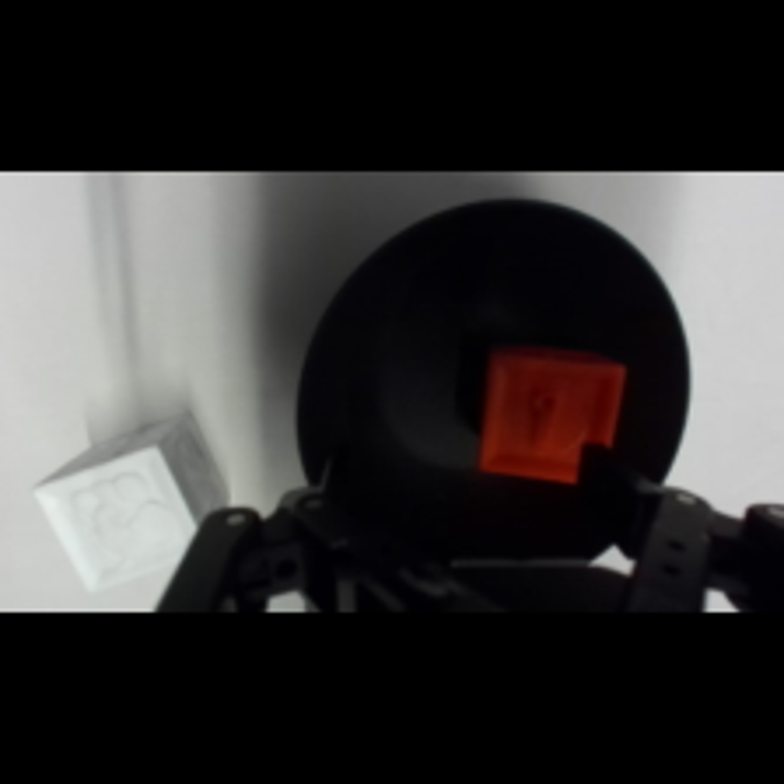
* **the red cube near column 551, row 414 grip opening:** 6cm
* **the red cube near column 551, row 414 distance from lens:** 20cm
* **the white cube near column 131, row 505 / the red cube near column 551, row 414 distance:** 19cm
